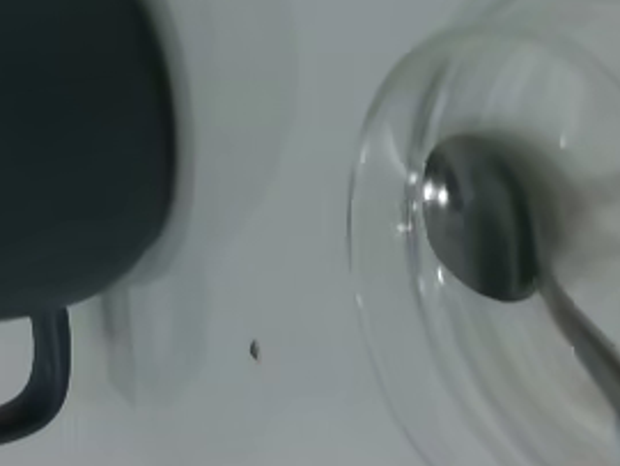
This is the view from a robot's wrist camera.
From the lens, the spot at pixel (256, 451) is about 30.9 centimetres away.
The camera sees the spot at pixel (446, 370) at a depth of 24.5 centimetres.
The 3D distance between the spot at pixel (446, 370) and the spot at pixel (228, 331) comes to 7.6 centimetres.
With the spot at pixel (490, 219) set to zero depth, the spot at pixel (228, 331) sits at 9.4 centimetres.
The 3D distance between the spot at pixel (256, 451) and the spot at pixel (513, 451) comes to 8.8 centimetres.
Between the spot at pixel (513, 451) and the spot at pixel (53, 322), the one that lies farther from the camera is the spot at pixel (53, 322).
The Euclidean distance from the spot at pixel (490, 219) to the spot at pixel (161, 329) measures 14.1 centimetres.
